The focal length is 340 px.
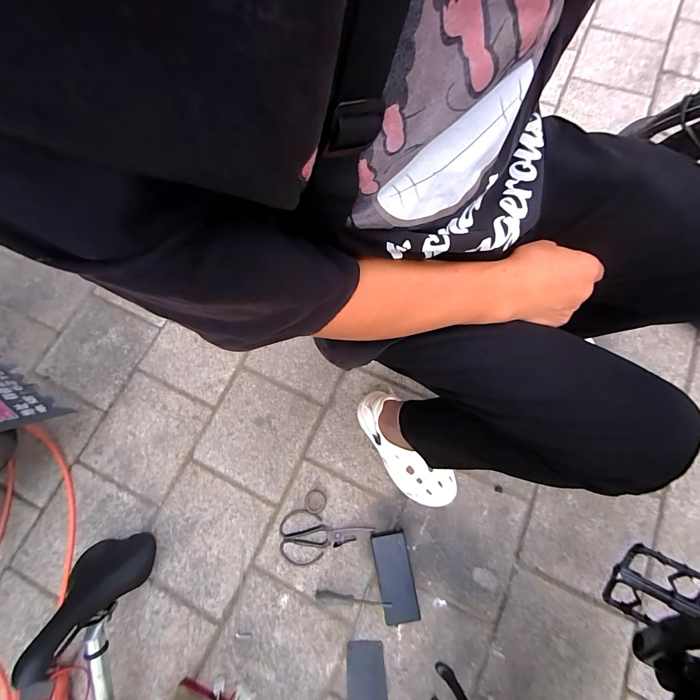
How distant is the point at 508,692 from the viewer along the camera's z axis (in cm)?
64.6

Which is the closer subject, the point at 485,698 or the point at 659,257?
the point at 659,257

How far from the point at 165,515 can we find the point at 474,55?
0.931m

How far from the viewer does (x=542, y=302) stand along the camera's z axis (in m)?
0.355

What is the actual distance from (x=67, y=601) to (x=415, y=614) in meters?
0.639

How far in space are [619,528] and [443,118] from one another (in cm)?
88.3

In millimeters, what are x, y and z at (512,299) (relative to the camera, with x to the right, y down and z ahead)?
(169, -53, 348)

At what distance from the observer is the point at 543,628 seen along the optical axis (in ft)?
2.221

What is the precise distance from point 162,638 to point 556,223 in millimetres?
1025

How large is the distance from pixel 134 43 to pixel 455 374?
0.356 meters

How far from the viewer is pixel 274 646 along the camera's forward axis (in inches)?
27.01

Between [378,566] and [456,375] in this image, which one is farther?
[378,566]

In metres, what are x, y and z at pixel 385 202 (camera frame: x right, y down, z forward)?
(0.029, -0.120, 0.272)

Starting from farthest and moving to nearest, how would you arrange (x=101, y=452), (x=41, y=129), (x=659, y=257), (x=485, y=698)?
(x=101, y=452) → (x=485, y=698) → (x=659, y=257) → (x=41, y=129)

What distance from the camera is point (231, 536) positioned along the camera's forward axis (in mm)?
749

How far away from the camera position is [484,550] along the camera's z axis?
71.1 cm

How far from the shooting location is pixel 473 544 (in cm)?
72.7

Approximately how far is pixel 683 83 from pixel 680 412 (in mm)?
1256

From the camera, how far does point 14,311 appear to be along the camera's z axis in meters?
0.931

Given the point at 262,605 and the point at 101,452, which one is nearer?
the point at 262,605

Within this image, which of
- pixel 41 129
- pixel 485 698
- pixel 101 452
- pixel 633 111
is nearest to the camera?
pixel 41 129

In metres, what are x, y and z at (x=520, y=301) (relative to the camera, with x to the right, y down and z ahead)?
(0.178, -0.050, 0.350)

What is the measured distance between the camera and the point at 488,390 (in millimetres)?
363
